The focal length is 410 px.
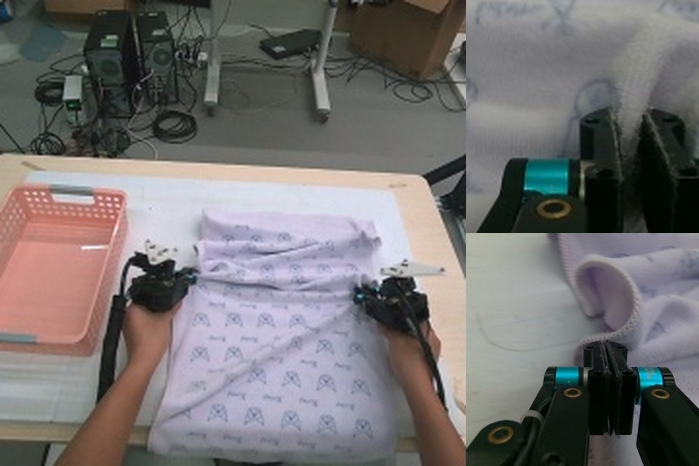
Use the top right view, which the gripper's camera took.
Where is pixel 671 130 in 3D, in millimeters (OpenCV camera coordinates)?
(20, 3, 90)

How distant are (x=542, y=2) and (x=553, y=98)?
3.9 cm

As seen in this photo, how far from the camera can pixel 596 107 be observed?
0.112m

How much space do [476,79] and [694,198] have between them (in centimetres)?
8.1

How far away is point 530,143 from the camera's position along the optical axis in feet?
0.363

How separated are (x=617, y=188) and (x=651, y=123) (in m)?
0.023

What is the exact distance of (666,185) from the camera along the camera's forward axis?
2.98 inches

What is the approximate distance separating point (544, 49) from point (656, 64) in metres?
0.036

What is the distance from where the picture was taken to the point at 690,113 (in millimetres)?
101

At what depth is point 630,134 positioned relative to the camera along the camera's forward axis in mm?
100

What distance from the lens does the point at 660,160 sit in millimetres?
81

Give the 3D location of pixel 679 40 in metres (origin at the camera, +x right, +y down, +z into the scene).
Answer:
(0.026, -0.020, 0.110)

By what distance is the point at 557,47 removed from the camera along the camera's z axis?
0.124 meters

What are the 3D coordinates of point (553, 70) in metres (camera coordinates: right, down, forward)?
(-0.009, -0.014, 0.123)

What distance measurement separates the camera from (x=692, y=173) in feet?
0.244

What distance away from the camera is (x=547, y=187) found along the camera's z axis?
0.081m
